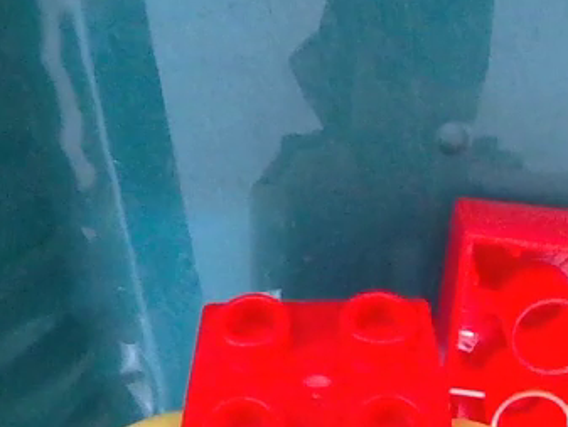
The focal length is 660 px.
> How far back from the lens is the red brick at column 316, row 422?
8 cm
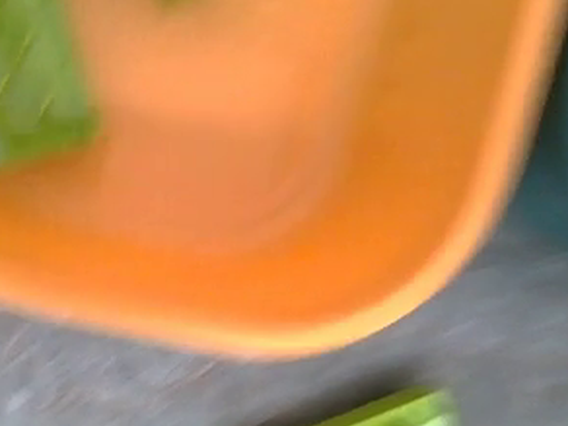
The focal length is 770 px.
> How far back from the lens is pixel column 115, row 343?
21 cm
